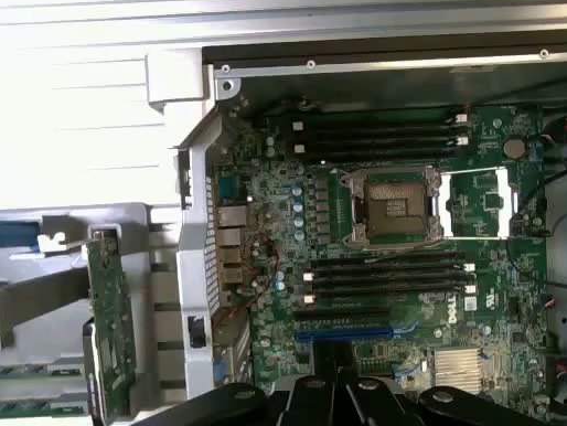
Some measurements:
Operator: What depth does the camera see the spot at pixel x=426, y=208 at? [cm] Answer in a sentence.
Robot: The spot at pixel x=426, y=208 lies at roughly 39.9 centimetres from the camera.
Operator: how much deeper in the frame is the spot at pixel x=403, y=253 than the spot at pixel x=445, y=70
[cm] Answer in a sentence.
Robot: Compared with the spot at pixel x=445, y=70, the spot at pixel x=403, y=253 is farther from the lens by 12.9 centimetres.
Operator: What's the depth to the spot at pixel x=28, y=182? [cm] Answer in a sentence.
Robot: In this image, the depth of the spot at pixel x=28, y=182 is roughly 43.7 centimetres.
Operator: Please tell me the depth of the spot at pixel x=350, y=120 as seen from the camera. [cm] Answer in a sentence.
Robot: The camera is separated from the spot at pixel x=350, y=120 by 40.3 centimetres.
Operator: Which is at a greater distance from the camera, the spot at pixel x=548, y=405 or the spot at pixel x=292, y=62? Answer in a sentence.
Robot: Comparing the spot at pixel x=548, y=405 with the spot at pixel x=292, y=62, the object at greater depth is the spot at pixel x=548, y=405.
Operator: I want to know how far the spot at pixel x=445, y=70 is from the spot at pixel x=548, y=405. [cm] Answer in a sentence.
Robot: The straight-line distance between the spot at pixel x=445, y=70 and the spot at pixel x=548, y=405 is 33.9 centimetres.
Operator: In the actual world, the spot at pixel x=350, y=120 is how far from the spot at pixel x=403, y=253? [cm] Answer in a sentence.
Robot: The spot at pixel x=403, y=253 lies at a distance from the spot at pixel x=350, y=120 of about 13.2 centimetres.
